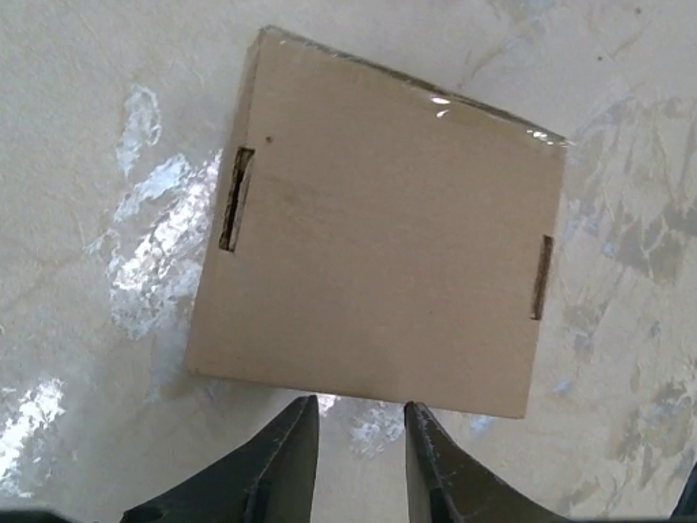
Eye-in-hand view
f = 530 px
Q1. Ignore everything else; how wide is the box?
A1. 11.1 cm, roughly.

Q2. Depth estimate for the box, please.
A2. 16.4 cm, roughly.

